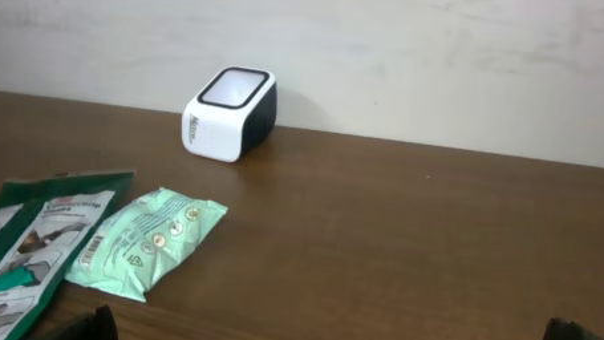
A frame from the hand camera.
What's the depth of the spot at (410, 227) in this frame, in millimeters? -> 430mm
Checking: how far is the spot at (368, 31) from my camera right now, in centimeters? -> 56.7cm
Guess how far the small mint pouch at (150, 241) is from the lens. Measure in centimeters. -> 33.8cm
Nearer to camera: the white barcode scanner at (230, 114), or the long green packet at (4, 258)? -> The long green packet
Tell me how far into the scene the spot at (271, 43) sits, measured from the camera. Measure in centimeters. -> 61.1cm
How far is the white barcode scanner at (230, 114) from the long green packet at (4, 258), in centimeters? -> 27.4cm
